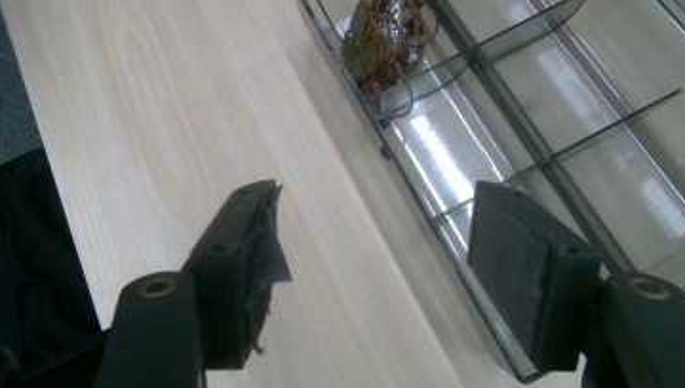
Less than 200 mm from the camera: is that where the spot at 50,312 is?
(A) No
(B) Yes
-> (A) No
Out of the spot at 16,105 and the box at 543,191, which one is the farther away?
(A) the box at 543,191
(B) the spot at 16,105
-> (B) the spot at 16,105
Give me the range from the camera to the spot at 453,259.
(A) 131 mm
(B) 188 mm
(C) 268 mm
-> (B) 188 mm
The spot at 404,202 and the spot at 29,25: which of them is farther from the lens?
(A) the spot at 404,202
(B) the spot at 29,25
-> (B) the spot at 29,25
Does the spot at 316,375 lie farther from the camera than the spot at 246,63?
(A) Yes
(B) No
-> (B) No
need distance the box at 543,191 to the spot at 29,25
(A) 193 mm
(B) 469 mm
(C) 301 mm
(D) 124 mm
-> (C) 301 mm
